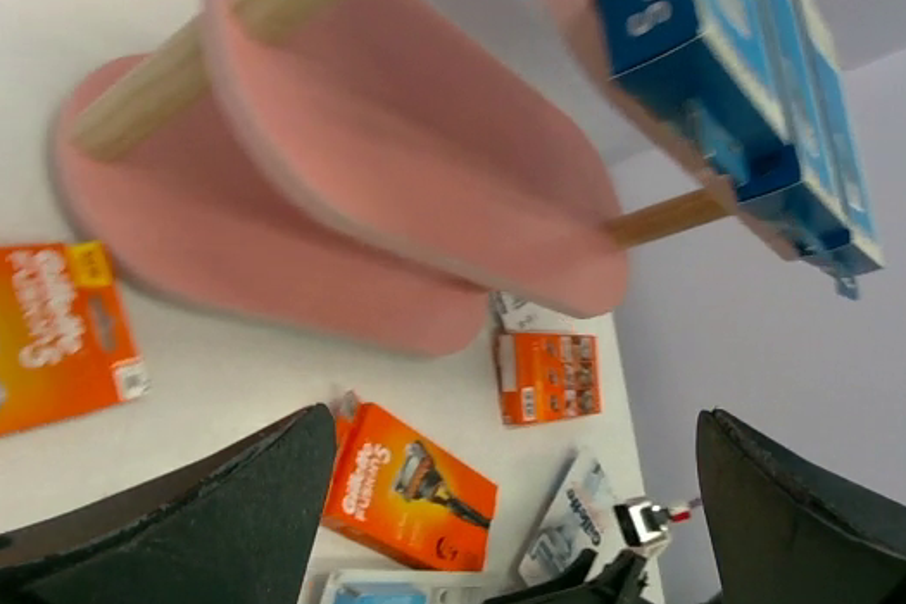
[request] The orange Gillette pack at (66,359): left or right of the hand?
[reply] left
[request] How much farther forward along the approach axis is the orange Gillette pack at (66,359) than the fingertips?
[reply] 14.4 centimetres
